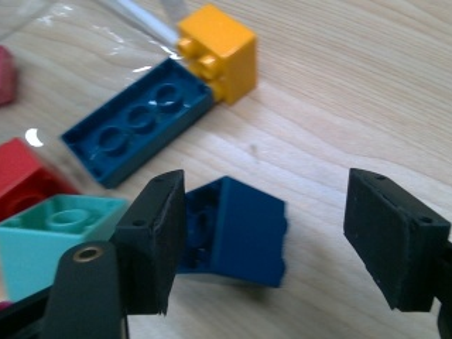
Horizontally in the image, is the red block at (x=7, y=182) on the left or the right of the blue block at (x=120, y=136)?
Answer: left
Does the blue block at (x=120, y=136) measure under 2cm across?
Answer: nope
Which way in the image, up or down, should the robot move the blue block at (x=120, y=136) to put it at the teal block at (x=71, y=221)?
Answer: down
